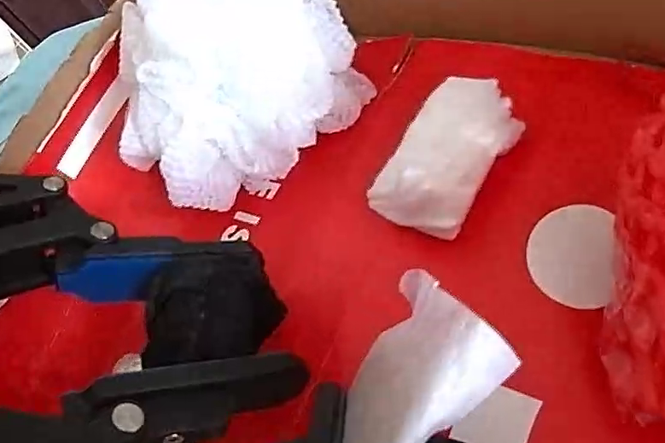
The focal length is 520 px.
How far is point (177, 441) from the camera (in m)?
0.11
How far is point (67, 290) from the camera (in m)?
0.13
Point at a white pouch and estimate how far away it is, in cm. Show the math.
Position in the image: (427, 188)
Endpoints: (403, 226), (496, 81)
Size in pixels = sqrt((496 - 403)^2 + (226 - 81)^2) = 172 px
Physical size: about 5.2 cm
Distance = focal length * physical size / size in pixels = 520 * 5.2 / 172 = 15.7 cm
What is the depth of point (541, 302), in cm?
13.4
